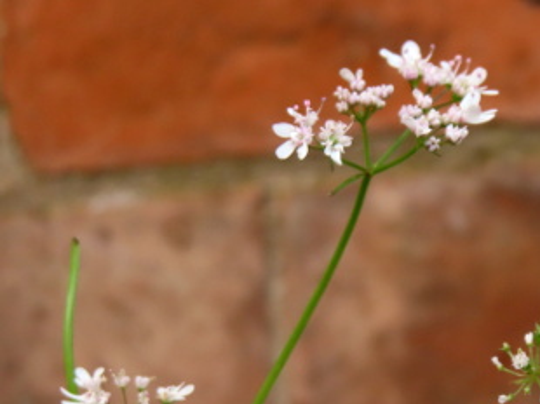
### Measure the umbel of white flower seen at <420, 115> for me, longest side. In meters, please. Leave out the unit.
0.028

